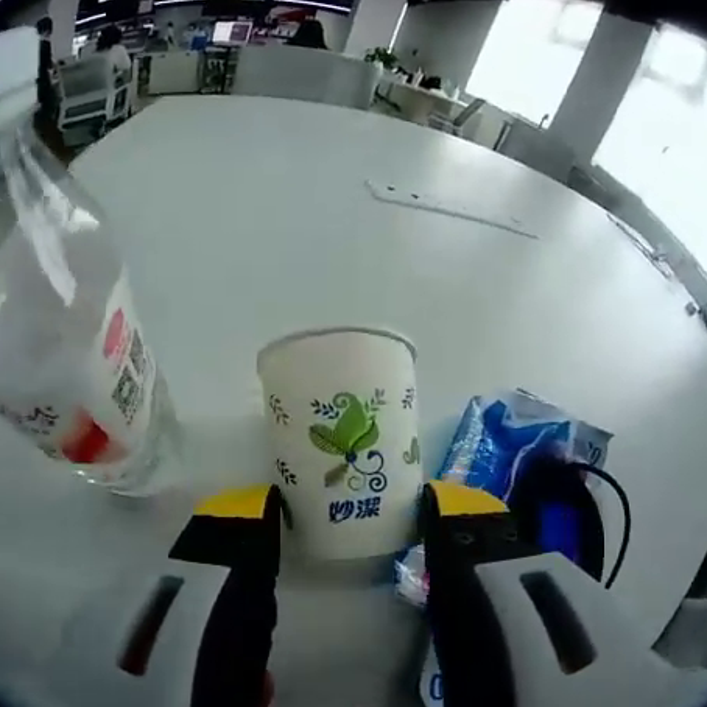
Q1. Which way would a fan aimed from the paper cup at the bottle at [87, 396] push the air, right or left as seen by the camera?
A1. left

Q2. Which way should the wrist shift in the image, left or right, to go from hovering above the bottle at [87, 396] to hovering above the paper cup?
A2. right

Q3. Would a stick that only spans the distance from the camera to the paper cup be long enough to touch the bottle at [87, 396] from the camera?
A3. yes

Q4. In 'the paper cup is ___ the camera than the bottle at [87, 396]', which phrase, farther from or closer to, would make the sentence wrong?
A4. closer to

